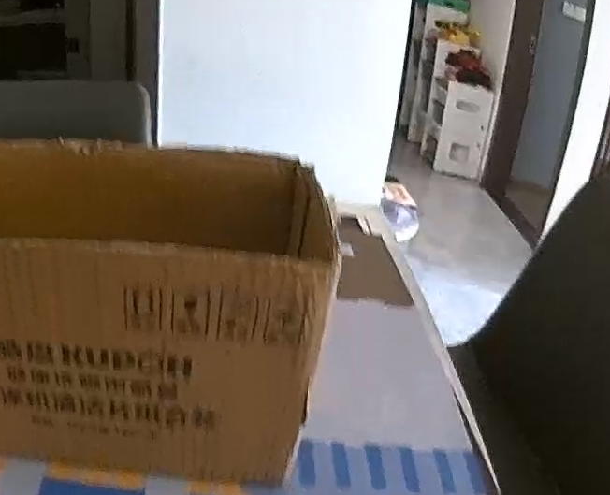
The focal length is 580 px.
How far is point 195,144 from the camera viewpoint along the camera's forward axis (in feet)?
4.763

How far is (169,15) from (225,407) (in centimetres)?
124.2

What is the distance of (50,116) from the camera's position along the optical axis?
786mm

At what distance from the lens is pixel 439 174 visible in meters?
3.632

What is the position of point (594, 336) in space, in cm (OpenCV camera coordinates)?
(37.9, 8.8, 67.5)

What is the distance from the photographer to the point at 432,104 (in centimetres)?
370.2

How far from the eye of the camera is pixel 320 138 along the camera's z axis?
1.479m

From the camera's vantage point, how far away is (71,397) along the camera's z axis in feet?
0.890

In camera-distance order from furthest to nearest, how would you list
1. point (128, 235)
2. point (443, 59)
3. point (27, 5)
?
point (443, 59), point (27, 5), point (128, 235)

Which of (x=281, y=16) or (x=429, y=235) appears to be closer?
(x=281, y=16)

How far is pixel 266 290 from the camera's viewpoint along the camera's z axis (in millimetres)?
248

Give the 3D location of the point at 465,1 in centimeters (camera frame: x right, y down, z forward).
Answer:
(122.2, -178.1, 378.3)

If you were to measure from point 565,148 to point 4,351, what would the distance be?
2.752 meters

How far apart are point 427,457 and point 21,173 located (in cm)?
33.2

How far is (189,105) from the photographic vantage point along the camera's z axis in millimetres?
1411

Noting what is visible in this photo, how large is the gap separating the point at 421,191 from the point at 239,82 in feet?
6.742

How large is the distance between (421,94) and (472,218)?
4.135 feet

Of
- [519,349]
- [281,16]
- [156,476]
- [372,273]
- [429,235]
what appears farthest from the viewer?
[429,235]

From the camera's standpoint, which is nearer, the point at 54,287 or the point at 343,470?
the point at 54,287

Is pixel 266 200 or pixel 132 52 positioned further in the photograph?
pixel 132 52

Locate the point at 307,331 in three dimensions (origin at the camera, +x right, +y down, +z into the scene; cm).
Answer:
(0.1, 3.8, 26.0)

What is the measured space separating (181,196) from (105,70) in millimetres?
1339

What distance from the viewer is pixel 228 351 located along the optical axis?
263 millimetres
